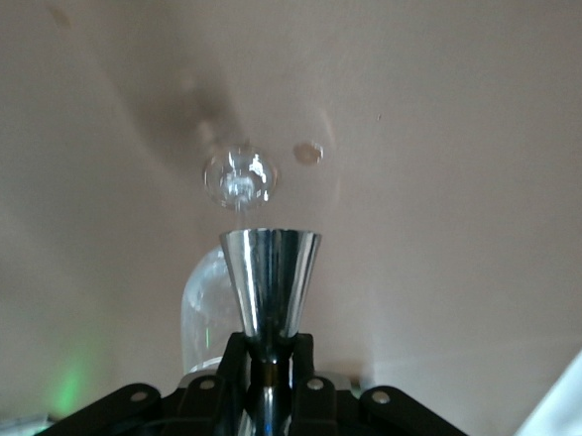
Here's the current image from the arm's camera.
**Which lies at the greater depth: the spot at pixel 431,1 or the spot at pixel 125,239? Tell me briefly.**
Probably the spot at pixel 125,239.

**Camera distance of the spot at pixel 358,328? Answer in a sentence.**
I'd estimate 57.2 centimetres.

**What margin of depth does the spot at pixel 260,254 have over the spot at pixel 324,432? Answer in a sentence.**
That's about 5.5 centimetres.

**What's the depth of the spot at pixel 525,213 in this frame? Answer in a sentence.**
It's roughly 43.1 centimetres from the lens.

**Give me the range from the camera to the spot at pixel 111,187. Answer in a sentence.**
I'd estimate 35.7 centimetres.

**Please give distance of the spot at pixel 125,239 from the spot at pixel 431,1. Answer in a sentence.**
It comes to 35.1 centimetres.

